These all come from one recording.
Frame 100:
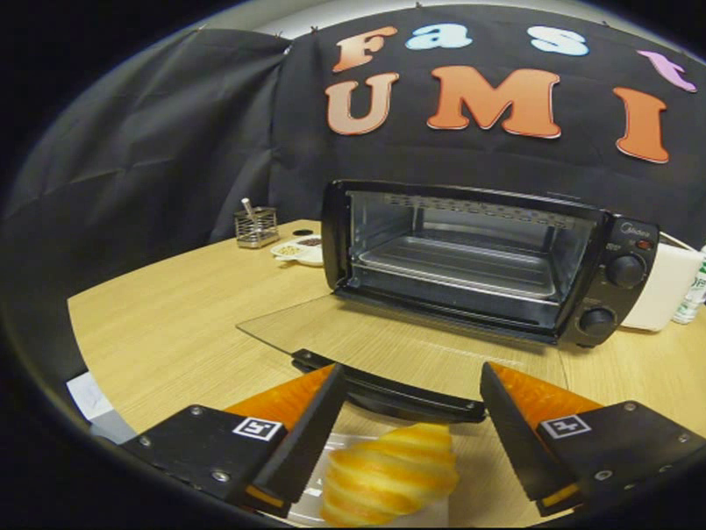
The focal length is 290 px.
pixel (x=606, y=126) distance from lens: 447 mm
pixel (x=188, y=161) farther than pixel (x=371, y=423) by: 711 mm
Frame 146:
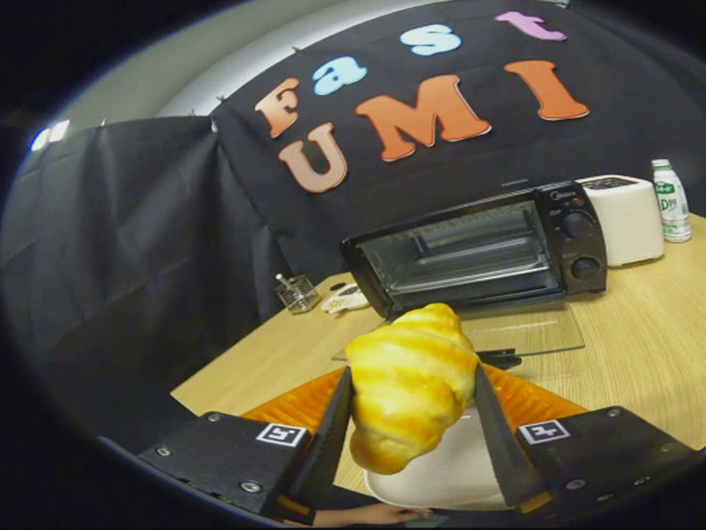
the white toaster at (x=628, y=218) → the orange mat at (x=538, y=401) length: 405 mm
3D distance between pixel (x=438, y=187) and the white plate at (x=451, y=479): 915 mm
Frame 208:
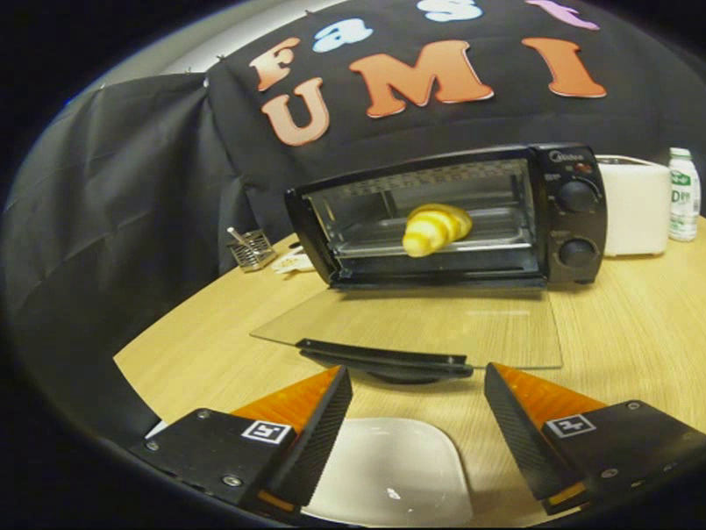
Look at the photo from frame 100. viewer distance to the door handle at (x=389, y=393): 180 mm
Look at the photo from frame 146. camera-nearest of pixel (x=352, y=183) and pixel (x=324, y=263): pixel (x=352, y=183)
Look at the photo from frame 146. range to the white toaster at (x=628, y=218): 269 mm
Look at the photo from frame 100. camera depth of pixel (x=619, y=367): 199 mm
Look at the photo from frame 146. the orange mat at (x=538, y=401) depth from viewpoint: 81 mm
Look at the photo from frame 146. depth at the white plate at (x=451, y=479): 156 mm
